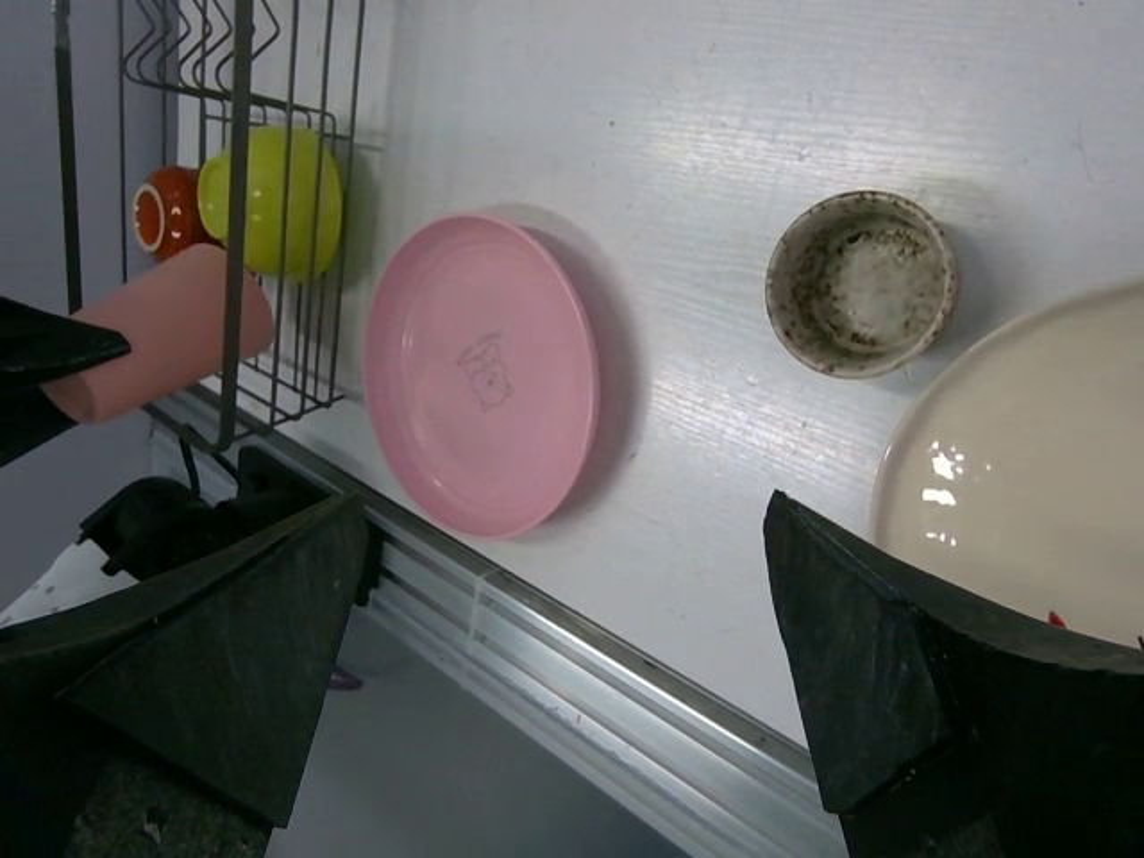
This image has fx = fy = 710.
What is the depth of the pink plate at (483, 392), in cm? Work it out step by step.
True span: about 19.4 cm
Opposite edges: (481, 217), (481, 535)
Apparent span = 535 - 217 = 318 px
Depth = focal length * true span / apparent span = 710 * 19.4 / 318 = 43.3 cm
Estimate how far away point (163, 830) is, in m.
0.082
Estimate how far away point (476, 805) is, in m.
0.514
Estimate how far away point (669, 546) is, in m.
0.387
